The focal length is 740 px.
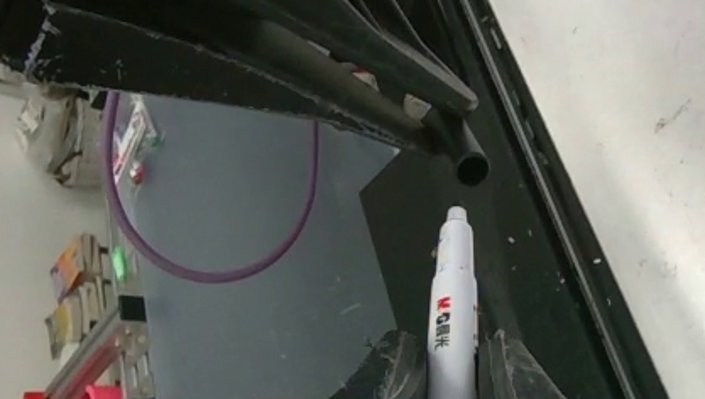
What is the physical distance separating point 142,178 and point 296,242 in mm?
360

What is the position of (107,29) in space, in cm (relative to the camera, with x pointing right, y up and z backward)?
(-5.7, 4.0, -19.0)

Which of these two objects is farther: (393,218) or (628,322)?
(393,218)

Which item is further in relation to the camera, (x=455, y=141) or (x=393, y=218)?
(x=393, y=218)

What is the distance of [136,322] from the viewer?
0.833 m

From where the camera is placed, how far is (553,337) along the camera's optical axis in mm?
385

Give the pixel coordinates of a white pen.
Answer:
(447, 345)

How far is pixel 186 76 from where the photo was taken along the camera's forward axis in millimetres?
206

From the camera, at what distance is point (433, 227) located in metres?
0.475

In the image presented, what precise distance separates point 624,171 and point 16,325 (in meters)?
2.393

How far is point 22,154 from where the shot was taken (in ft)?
9.148

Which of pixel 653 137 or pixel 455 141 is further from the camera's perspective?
pixel 653 137

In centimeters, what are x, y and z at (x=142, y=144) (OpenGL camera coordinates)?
(-23.4, 6.0, -89.0)

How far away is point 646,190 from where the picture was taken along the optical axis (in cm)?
35.4

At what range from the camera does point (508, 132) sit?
0.438 meters

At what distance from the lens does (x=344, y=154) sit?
0.573 metres

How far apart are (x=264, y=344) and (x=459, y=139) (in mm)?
435

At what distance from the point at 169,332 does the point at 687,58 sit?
1.927 ft
